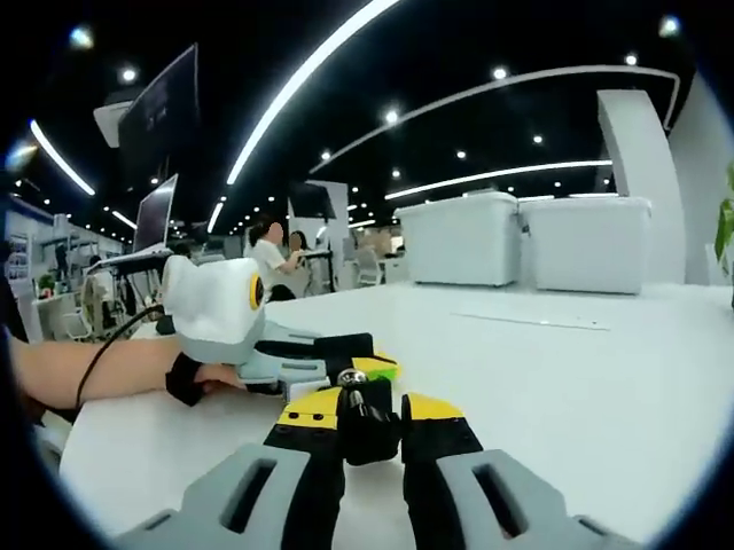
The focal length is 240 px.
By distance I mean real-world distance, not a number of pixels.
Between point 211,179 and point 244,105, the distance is 2.13 meters.
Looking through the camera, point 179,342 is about 0.13 meters away.
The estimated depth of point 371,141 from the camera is 3.83 meters.
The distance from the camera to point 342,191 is 4.59 meters.
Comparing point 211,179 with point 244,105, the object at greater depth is point 211,179.
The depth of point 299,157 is 3.97 meters.
